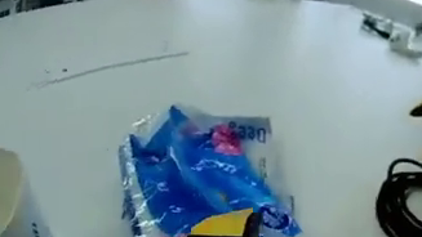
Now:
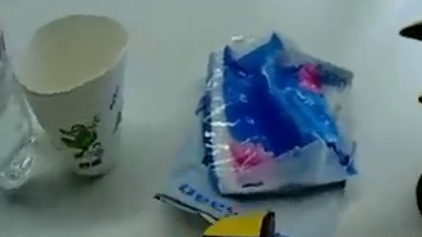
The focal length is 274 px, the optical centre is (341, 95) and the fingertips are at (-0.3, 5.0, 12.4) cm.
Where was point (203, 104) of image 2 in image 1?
[126, 206]
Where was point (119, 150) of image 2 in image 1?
out of view
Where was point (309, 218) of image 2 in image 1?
out of view
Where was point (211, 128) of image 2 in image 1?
[140, 230]
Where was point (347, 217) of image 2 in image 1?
out of view
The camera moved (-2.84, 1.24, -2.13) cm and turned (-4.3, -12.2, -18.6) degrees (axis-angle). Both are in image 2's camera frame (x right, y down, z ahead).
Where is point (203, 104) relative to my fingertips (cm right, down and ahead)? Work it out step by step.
In image 1: (126, 206)
Lens distortion: too large to triangulate
Depth by eye ≈ 19.1 cm
Right of the camera ≈ -10.6 cm
Down from the camera ≈ 0.7 cm
Offset = (right, down, depth) - fingertips = (-10.6, 0.7, 19.1) - (-0.3, 5.0, 12.4) = (-10.3, -4.3, 6.7) cm
Between the fingers? no
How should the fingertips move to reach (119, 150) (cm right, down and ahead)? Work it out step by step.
In image 1: out of view, so can't triangulate
Depth by eye ≈ 13.4 cm
Right of the camera ≈ -14.6 cm
Down from the camera ≈ 3.6 cm
Offset = (right, down, depth) - fingertips = (-14.6, 3.6, 13.4) - (-0.3, 5.0, 12.4) = (-14.3, -1.4, 1.0) cm
Between the fingers? no
